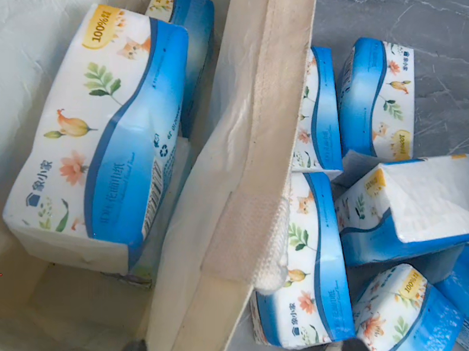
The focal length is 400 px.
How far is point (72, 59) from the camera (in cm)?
23.1
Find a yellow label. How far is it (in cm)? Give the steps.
Position in the image: (107, 22)
Edges: (92, 49), (115, 7)
Apparent size = sqrt((115 - 92)^2 + (49 - 7)^2) = 48 px
Actual size ≈ 3.0 cm
Distance from the camera = focal length * actual size / apparent size = 400 * 3.0 / 48 = 25.0 cm
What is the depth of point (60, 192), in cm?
20.0
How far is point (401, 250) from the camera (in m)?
0.340
